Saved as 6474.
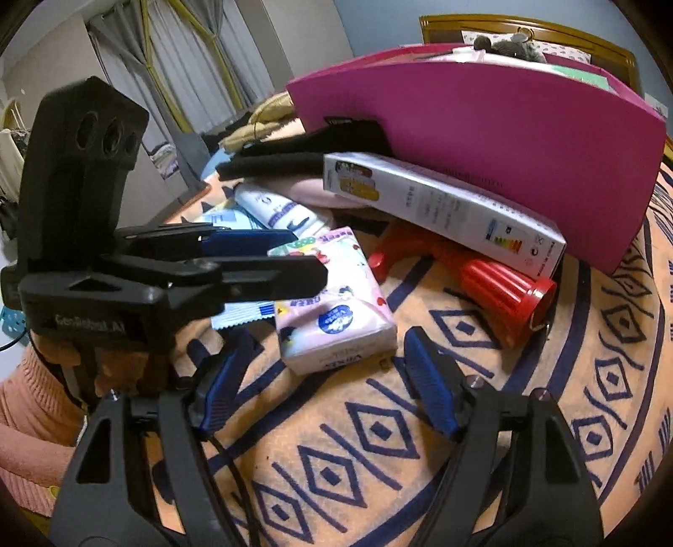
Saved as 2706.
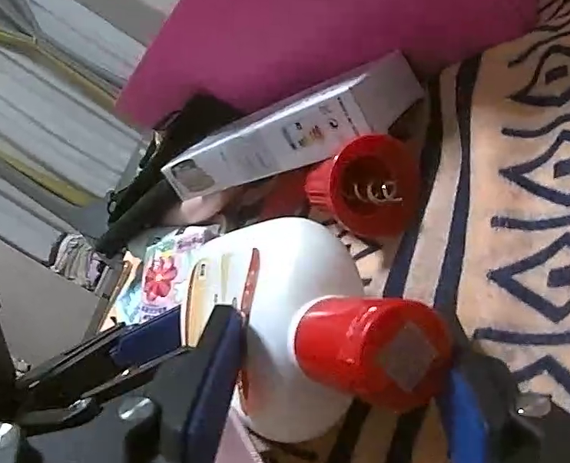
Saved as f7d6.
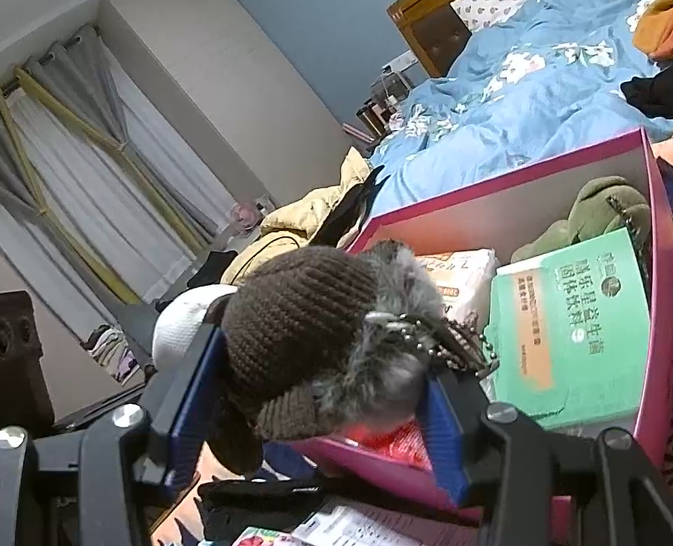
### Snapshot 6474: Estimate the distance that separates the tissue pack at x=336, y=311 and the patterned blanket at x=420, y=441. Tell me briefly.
About 71 millimeters apart.

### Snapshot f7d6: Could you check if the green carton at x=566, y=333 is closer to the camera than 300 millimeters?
Yes

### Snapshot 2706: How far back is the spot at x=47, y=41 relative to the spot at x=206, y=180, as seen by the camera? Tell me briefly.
Close to 2058 millimeters.

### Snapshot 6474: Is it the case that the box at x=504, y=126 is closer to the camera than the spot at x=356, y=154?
Yes

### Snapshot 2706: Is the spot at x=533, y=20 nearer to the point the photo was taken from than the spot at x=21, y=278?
Yes

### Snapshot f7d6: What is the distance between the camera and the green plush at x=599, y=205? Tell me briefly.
Approximately 230 millimeters.

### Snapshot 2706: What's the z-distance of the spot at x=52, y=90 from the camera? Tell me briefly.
2333 millimeters, roughly.

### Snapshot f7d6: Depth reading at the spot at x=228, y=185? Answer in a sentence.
It's about 2665 millimeters away.

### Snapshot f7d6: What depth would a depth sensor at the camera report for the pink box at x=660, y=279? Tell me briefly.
Maybe 152 millimeters.

